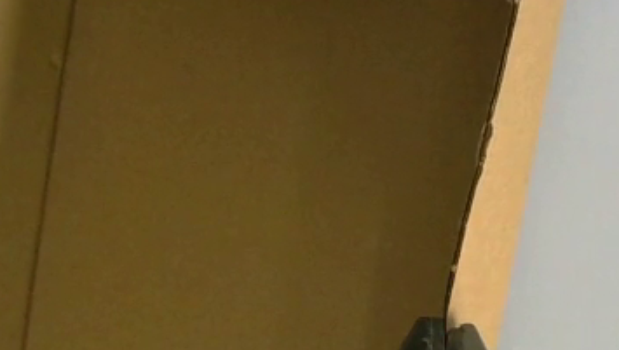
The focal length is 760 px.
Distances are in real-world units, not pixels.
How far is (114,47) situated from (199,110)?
29mm

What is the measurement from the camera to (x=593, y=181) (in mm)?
520

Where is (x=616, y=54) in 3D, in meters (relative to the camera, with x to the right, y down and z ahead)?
(0.217, -0.086, 0.515)

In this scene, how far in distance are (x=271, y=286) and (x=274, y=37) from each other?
2.36 inches

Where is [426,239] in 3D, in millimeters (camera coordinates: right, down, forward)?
(27, 15, 172)

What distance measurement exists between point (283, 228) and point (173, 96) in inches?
1.70

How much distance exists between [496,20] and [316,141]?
0.050m

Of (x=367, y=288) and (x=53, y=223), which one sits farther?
(x=53, y=223)

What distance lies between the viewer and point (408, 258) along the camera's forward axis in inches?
6.84

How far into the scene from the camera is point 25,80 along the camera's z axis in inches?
8.33

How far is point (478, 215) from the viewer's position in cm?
15.3

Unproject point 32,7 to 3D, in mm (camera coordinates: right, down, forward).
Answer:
(-68, -41, 210)

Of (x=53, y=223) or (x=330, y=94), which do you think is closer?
(x=330, y=94)

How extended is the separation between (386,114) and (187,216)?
0.057 meters

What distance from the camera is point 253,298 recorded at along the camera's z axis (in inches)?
7.49

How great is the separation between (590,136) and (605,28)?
77mm

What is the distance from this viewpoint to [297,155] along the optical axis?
0.186 meters

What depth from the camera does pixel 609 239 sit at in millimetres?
513

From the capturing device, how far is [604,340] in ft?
1.680

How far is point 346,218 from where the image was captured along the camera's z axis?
181 mm
